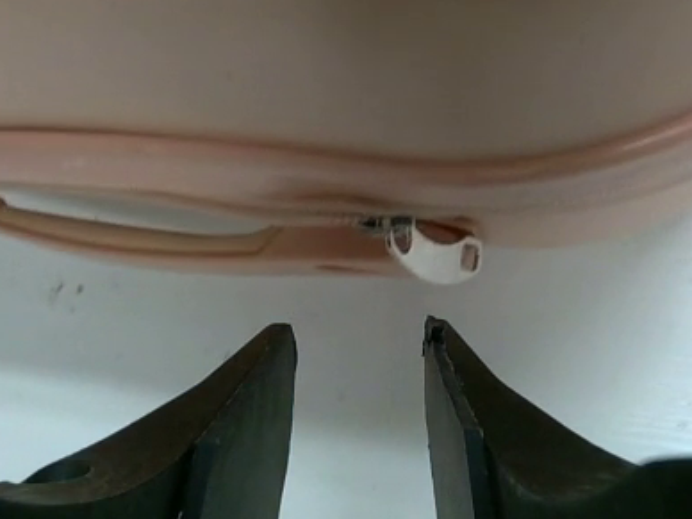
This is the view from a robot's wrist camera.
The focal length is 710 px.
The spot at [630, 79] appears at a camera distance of 11.0 cm.
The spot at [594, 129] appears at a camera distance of 12.2 cm.
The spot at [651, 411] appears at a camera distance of 22.4 cm.
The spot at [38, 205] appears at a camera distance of 32.3 cm.
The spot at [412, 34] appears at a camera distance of 10.6 cm.
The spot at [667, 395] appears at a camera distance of 22.4 cm.
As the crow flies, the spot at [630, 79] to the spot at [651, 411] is 14.8 cm.
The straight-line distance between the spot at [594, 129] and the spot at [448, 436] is 6.2 cm.
